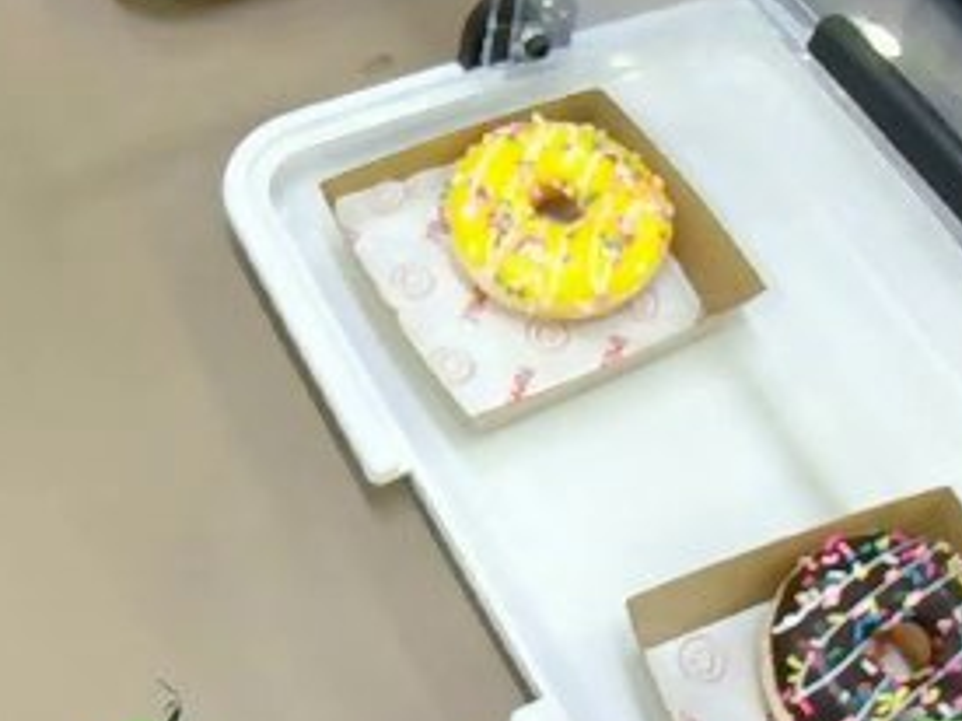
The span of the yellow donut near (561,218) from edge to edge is 92 millimetres.
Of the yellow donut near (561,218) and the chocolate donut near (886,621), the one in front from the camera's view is the chocolate donut.
